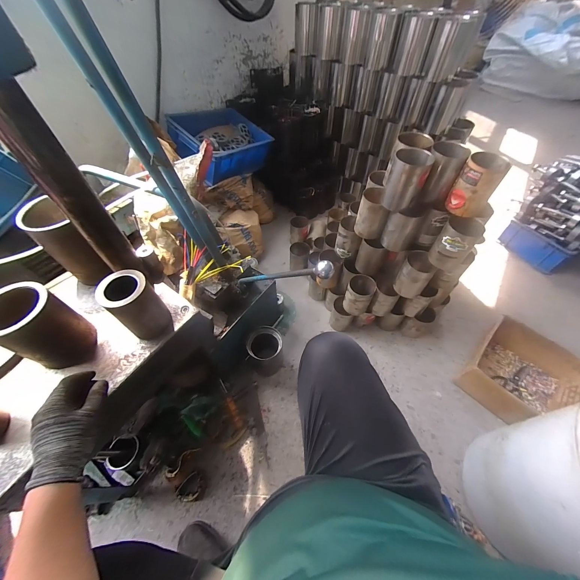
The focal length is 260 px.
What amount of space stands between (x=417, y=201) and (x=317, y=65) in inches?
38.28

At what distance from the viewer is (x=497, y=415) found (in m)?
0.860

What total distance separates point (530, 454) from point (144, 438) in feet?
3.243

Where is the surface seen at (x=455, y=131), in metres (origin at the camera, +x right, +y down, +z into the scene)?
(0.684, -0.653, 1.062)

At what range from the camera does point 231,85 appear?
1229 millimetres

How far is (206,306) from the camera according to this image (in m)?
0.763

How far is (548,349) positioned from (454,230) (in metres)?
0.648

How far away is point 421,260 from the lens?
0.795 meters

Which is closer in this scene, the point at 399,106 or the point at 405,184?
the point at 405,184

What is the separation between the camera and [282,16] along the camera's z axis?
127.3 cm

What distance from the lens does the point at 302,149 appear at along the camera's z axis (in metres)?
1.222

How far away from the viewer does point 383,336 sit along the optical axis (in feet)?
3.319

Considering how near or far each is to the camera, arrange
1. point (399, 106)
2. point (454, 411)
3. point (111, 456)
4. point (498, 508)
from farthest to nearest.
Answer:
1. point (399, 106)
2. point (454, 411)
3. point (111, 456)
4. point (498, 508)

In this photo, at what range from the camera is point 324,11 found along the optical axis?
3.414 ft

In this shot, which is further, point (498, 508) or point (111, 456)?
point (111, 456)

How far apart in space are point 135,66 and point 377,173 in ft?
2.968

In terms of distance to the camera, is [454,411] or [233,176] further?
[233,176]

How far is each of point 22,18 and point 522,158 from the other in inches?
104.63

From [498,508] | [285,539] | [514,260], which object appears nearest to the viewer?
[285,539]

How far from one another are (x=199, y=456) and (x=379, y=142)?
1.438 meters

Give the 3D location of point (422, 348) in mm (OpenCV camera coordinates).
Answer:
(521, 229, 1012)

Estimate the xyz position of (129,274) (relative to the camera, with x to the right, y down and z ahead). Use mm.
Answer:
(-316, -31, 508)

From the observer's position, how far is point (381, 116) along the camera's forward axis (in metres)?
1.142
